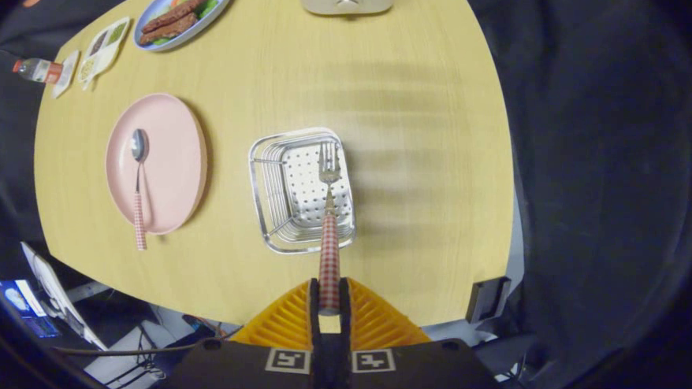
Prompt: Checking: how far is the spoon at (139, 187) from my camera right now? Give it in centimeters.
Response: Roughly 27.7 cm.

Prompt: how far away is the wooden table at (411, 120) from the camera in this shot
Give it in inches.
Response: Roughly 10.8 in.

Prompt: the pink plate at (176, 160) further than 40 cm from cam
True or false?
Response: False.

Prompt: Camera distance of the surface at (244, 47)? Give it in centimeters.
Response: Roughly 27.0 cm.

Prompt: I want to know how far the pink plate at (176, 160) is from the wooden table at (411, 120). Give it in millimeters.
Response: Roughly 306 mm.

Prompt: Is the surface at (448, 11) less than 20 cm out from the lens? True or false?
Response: False.

